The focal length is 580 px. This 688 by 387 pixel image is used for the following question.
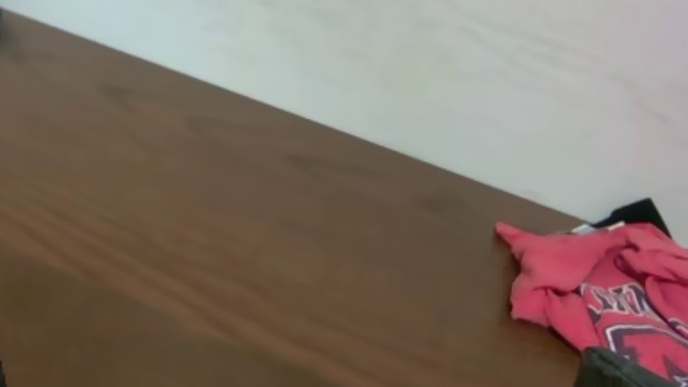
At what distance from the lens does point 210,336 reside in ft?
1.07

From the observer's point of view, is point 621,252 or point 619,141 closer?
point 621,252

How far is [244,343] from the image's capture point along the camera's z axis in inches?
12.96

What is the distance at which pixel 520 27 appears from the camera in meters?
0.55

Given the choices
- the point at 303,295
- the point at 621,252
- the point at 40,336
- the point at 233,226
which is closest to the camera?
the point at 40,336

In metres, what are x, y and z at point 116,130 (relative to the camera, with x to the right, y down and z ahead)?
(-0.200, -0.055, 0.487)

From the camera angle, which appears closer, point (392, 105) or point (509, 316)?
point (509, 316)

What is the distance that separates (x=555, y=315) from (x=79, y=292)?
0.32m

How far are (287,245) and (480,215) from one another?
221 mm

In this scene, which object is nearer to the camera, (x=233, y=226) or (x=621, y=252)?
(x=233, y=226)

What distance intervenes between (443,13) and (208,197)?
0.955 ft

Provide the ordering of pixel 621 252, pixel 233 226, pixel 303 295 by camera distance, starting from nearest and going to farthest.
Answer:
pixel 303 295 < pixel 233 226 < pixel 621 252

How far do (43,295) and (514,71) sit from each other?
45.8 centimetres

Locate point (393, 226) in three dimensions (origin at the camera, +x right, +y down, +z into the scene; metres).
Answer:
(0.040, 0.028, 0.495)

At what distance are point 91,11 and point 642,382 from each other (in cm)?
68.5

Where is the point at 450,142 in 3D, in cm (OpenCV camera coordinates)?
(10.9, -5.3, 61.7)

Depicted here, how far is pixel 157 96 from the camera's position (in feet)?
1.86

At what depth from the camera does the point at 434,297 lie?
1.398ft

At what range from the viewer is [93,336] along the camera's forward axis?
0.30m

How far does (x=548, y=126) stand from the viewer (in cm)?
58.9

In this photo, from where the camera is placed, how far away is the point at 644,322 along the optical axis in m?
0.44

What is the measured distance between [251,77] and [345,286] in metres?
0.32

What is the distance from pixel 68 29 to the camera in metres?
0.65
